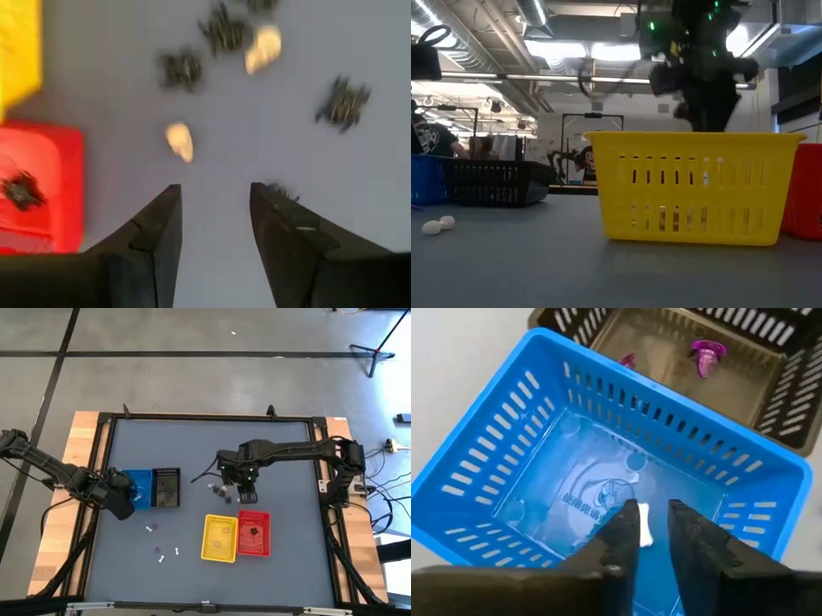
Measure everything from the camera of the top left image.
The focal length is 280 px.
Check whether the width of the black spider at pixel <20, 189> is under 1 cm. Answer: no
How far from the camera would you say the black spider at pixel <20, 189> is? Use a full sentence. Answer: Relative to the camera, the black spider at pixel <20, 189> sits at a depth of 20.6 cm.
